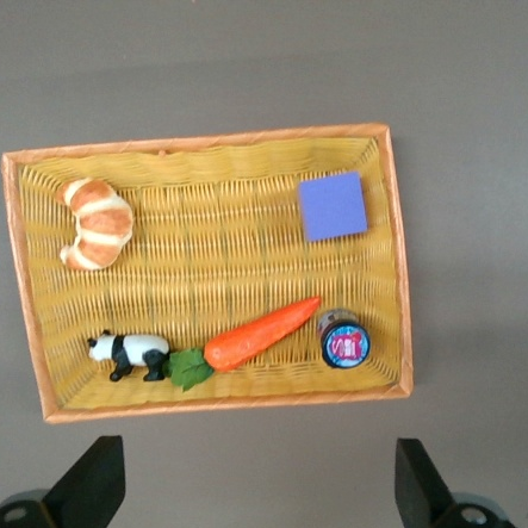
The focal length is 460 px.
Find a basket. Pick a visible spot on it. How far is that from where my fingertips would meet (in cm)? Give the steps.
Where the fingertips would meet: pixel (259, 465), depth ≈ 16.4 cm
Basket: pixel (219, 255), depth ≈ 52.6 cm
Ahead = object depth − fingertip depth = 52.6 − 16.4 = 36.2 cm
Right of the fingertips ≈ -6.8 cm
Down from the fingertips ≈ -10.3 cm
Total distance = √(ahead² + right² + down²) = √(36.2² + (-6.8)² + (-10.3)²) = 38.2 cm
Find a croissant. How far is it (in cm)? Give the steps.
Position in the image: (103, 215)
Opposite edges: (91, 179), (99, 268)
Apparent size = √((99 − 91)² + (268 − 179)²) = 89 px
Physical size ≈ 9.3 cm
Distance from the camera = focal length × physical size / apparent size = 460 × 9.3 / 89 = 48.1 cm
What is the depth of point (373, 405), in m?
0.551
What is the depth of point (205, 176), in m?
0.507
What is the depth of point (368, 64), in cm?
51.4
